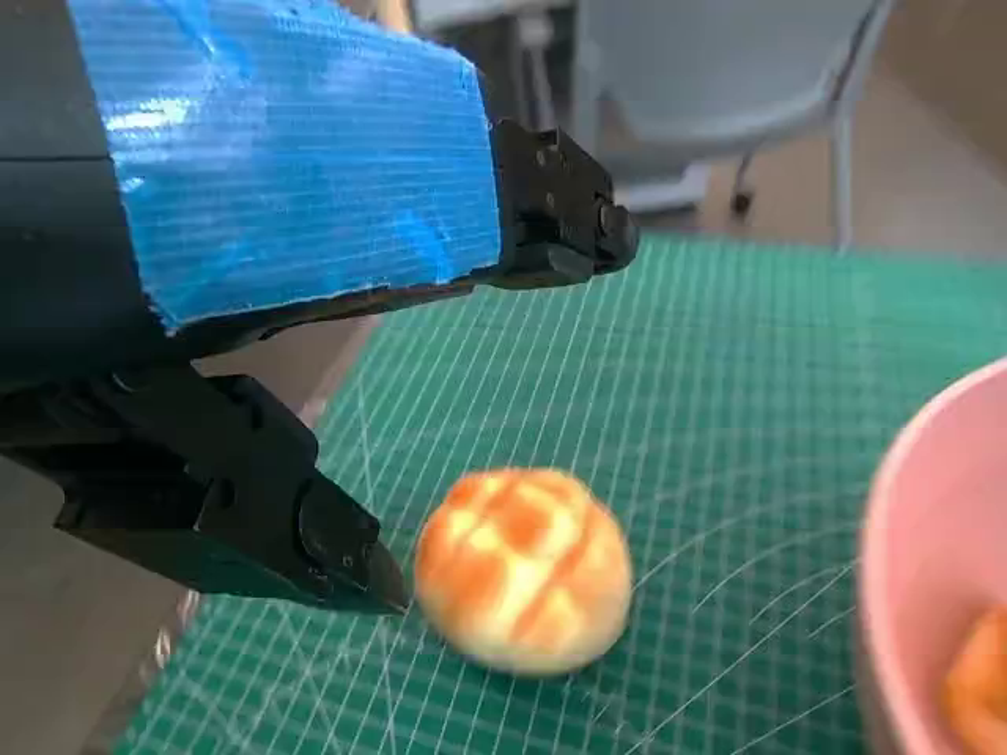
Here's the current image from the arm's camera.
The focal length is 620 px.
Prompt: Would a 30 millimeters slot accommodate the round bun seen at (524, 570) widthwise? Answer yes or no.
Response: No

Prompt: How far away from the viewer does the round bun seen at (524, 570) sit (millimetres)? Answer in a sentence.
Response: Its depth is about 199 millimeters.

